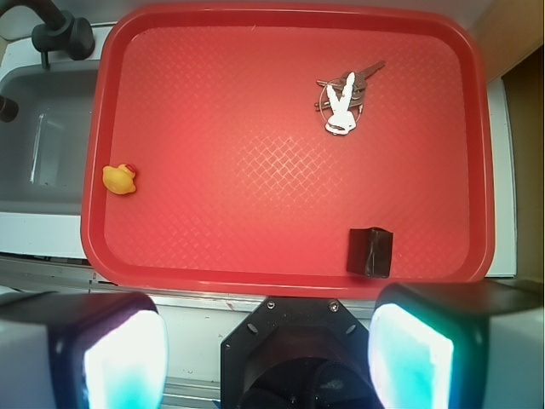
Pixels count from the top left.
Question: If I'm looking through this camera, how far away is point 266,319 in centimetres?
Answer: 26.5 centimeters

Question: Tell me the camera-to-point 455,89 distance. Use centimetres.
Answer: 29.2 centimeters

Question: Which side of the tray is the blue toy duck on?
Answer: The toy duck is yellow, not blue, and it is on the left side of the tray.

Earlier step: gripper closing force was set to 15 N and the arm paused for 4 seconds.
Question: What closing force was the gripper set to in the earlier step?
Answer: 15 N

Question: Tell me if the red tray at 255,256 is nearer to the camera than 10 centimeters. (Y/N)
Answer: N

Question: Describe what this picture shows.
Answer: A gripper looks down on a tray beside a sink, with a small toy duck, a dark block and a bunch of metal pieces with a white rabbit-shaped tag on it.

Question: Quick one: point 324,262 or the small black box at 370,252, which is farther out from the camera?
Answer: point 324,262

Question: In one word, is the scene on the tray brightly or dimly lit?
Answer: Brightly

